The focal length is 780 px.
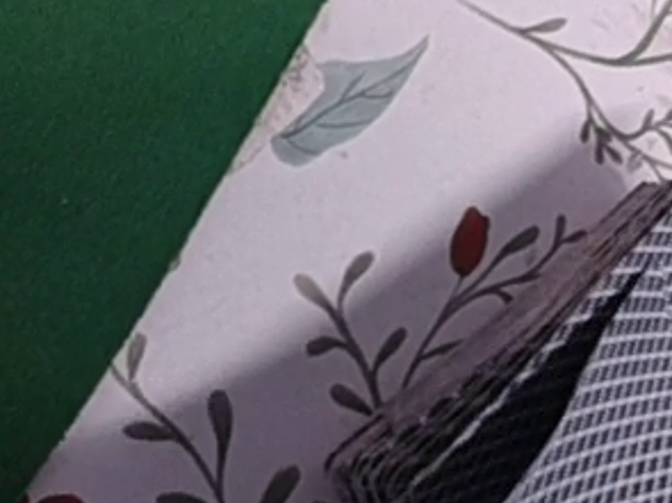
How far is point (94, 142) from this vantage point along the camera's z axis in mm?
93

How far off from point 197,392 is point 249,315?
1.3 cm

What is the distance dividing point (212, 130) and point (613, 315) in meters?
0.064

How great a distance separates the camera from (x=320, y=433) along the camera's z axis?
113 millimetres

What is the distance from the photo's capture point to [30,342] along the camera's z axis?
90 mm

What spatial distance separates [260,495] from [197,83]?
58 mm

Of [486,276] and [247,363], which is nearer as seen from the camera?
[247,363]

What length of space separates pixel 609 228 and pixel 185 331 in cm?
7.3

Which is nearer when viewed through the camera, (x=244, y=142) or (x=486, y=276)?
(x=244, y=142)

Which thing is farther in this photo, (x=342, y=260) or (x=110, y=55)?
(x=342, y=260)

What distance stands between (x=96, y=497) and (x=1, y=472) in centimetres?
1.4

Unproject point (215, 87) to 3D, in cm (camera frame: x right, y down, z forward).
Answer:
(-1.6, -2.2, 10.1)

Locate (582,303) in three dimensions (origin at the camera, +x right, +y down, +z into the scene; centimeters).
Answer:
(3.6, 0.7, 11.0)

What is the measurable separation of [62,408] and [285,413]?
3.3 centimetres

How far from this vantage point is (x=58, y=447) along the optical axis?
94mm

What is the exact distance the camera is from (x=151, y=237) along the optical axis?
0.097 meters

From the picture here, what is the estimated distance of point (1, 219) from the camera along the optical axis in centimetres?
8.7

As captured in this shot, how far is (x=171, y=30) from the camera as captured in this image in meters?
0.097

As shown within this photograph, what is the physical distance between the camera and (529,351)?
0.107 m

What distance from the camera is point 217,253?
10.5cm

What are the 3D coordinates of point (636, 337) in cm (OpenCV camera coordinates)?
(4.6, 1.3, 11.3)
